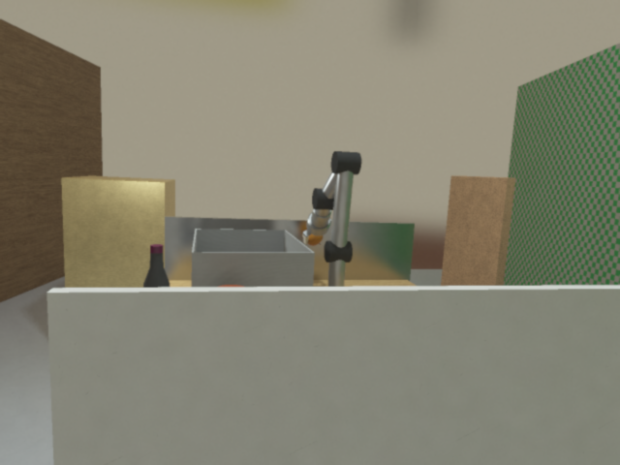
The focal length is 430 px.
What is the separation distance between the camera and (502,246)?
7.014 feet

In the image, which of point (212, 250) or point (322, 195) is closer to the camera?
point (322, 195)

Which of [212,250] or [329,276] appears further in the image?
[212,250]

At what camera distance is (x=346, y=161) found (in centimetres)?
121.3

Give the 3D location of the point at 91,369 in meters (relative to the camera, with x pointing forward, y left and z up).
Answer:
(0.547, 0.281, -0.176)

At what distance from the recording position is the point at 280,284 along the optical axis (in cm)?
106.6

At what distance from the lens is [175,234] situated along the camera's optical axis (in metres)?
1.552

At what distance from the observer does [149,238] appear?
277.3 cm

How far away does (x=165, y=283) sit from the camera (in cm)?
101.2

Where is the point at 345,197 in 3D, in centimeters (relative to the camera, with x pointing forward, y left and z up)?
(124.6, -10.4, 10.4)

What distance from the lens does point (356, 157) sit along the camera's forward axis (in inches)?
48.18

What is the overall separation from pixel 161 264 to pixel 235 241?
1.392ft

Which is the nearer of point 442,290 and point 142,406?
point 142,406

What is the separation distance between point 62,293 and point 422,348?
1.632 ft

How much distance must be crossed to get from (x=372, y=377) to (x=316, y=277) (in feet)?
3.465

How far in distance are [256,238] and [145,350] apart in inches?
35.00

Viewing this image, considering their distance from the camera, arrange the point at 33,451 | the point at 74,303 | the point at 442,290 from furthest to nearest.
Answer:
1. the point at 33,451
2. the point at 442,290
3. the point at 74,303

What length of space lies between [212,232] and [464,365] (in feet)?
3.121

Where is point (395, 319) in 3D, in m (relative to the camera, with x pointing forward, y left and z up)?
(0.620, -0.125, -0.126)

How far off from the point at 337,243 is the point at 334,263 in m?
0.064

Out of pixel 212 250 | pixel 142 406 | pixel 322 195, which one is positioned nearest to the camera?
pixel 142 406

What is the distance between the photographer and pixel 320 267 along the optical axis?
167.7cm

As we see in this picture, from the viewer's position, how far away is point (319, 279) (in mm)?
1684
